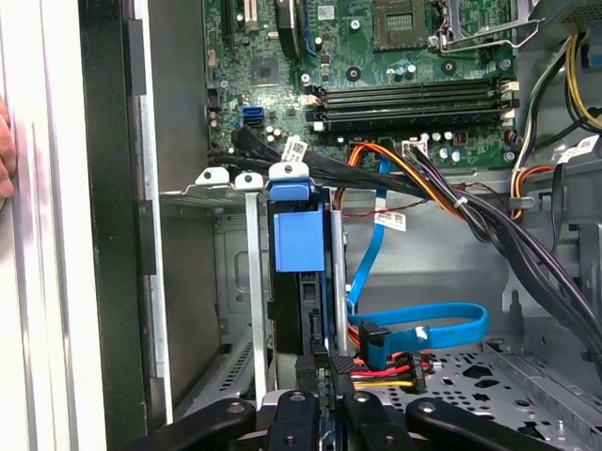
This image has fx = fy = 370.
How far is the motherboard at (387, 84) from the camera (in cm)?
28.8
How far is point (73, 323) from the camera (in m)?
0.341
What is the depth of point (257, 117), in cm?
30.1
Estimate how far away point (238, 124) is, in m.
0.305
